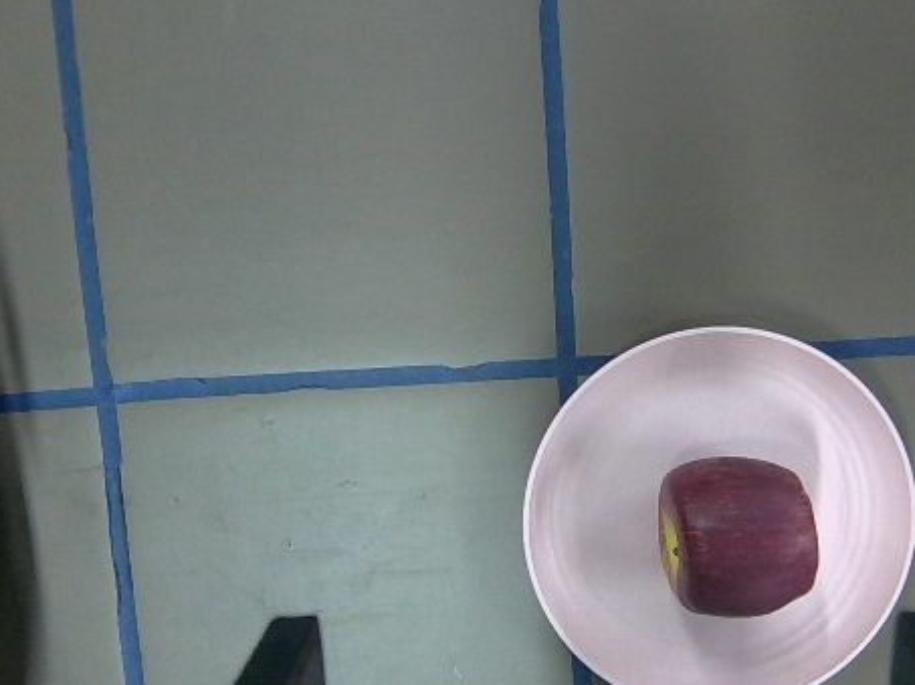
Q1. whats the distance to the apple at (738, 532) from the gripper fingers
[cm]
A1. 26.9

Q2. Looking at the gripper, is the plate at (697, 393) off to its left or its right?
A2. right

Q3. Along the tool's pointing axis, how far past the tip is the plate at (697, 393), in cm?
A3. 33.0

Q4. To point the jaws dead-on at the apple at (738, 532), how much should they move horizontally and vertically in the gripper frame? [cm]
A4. right 7.1; down 6.8

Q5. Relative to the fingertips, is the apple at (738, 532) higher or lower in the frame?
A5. higher

